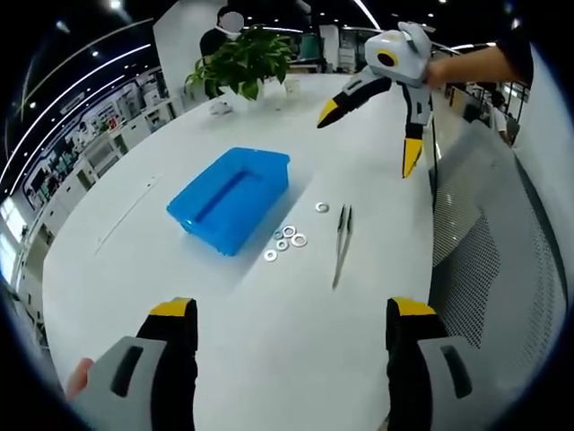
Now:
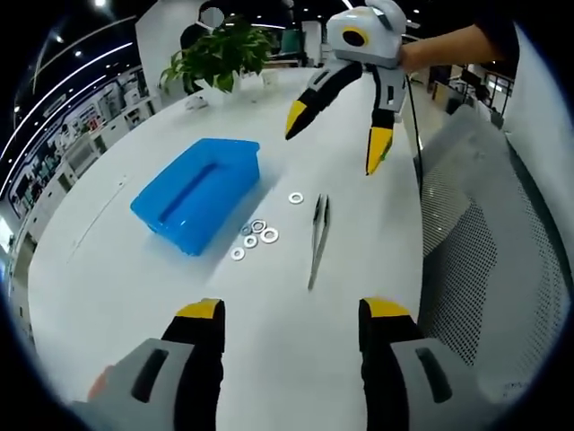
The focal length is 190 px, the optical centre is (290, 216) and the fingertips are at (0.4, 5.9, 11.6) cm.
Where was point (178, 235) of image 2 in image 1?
[215, 236]
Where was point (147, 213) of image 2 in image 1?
[183, 214]
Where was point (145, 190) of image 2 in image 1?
[182, 194]
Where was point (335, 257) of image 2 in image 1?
[358, 261]
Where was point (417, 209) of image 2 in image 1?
[430, 220]
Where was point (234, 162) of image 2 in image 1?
[266, 172]
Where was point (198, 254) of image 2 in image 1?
[233, 254]
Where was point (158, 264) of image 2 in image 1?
[192, 262]
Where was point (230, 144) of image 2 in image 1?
[262, 154]
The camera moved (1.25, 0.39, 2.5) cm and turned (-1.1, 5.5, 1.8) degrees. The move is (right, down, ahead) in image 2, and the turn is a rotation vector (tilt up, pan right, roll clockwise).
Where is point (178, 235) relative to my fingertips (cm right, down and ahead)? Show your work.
Match in image 1: (215, 236)
Lens distortion: too large to triangulate
Estimated depth ≈ 15.8 cm
Right of the camera ≈ -10.7 cm
Down from the camera ≈ 1.8 cm
From the fingertips = (right, down, depth) − fingertips = (-10.7, 1.8, 15.8) − (0.4, 5.9, 11.6) = (-11.1, -4.1, 4.2) cm
Between the fingers? no
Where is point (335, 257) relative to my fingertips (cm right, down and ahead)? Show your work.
Match in image 1: (358, 261)
Lens distortion: small
Without the rotation = (358, 261) rotated by (1.1, -5.5, -1.8) degrees = (339, 254)
Disparity in x = 339 − 335 = 4 px, too small to triangulate
Estimated depth ≈ 18.7 cm
Right of the camera ≈ 4.6 cm
Down from the camera ≈ 4.2 cm
From the fingertips = (right, down, depth) − fingertips = (4.6, 4.2, 18.7) − (0.4, 5.9, 11.6) = (4.2, -1.7, 7.1) cm
Between the fingers? no
